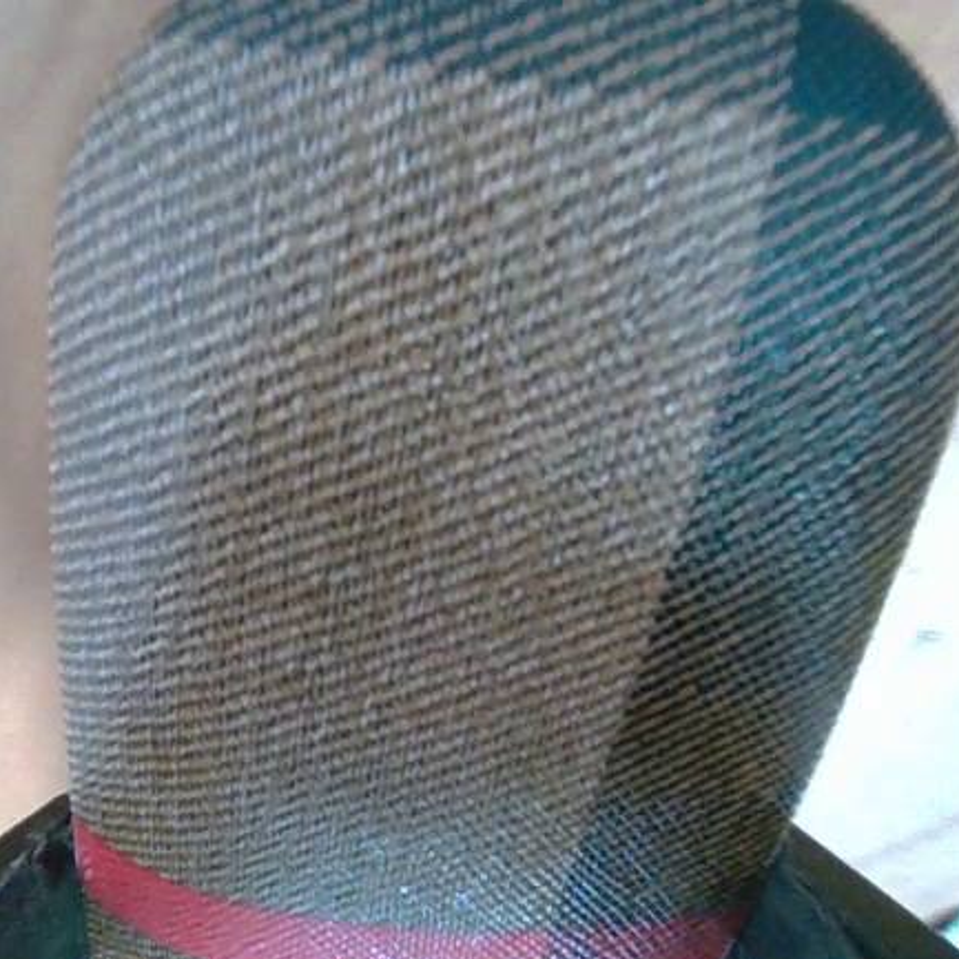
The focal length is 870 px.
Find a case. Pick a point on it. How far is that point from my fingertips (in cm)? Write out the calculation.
Where the fingertips would meet: at (398, 822), depth ≈ 9.6 cm
Case: at (497, 510), depth ≈ 5.9 cm
Forward = object depth − fingertip depth = 5.9 − 9.6 = -3.7 cm
Right of the fingertips ≈ 0.6 cm
Down from the fingertips ≈ -3.4 cm
Distance = √(forward² + right² + down²) = √((-3.7)² + 0.6² + (-3.4)²) = 5.1 cm
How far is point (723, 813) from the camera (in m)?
0.07
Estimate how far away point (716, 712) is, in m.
0.06
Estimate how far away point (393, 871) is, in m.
0.07
